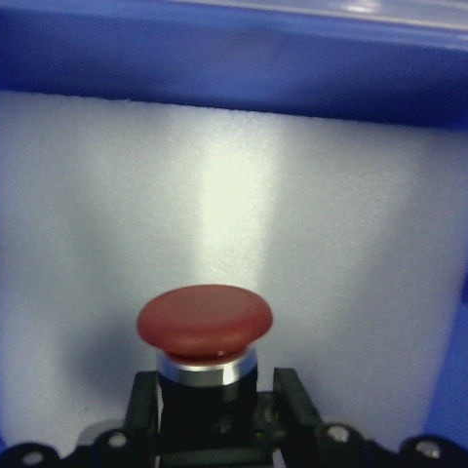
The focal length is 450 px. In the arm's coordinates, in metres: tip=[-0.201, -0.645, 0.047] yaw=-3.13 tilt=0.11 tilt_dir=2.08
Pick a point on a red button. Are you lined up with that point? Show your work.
Red button: at (205, 321)
Spot straight below the gripper: (209, 371)
Offset right in the image ≈ -0.006 m
Offset up in the image ≈ 0.039 m
Image right, in the arm's axes = (cos(yaw), sin(yaw)) = (cos(-3.13), sin(-3.13)) = (-1.000, -0.012)
Image up, in the arm's axes = (-sin(yaw), cos(yaw)) = (0.012, -1.000)
Move = offset right * image right + offset up * image up = -0.006 * (-1.000, -0.012) + 0.039 * (0.012, -1.000) = (0.006, -0.039) m
Goal = tip + move = (-0.201, -0.645) + (0.006, -0.039) = (-0.195, -0.684) m
Distance to move = sqrt(0.006^2 + (-0.039)^2) = 0.039 m
Lined up (within 0.02 m)? 0.039 >= 0.02, so no
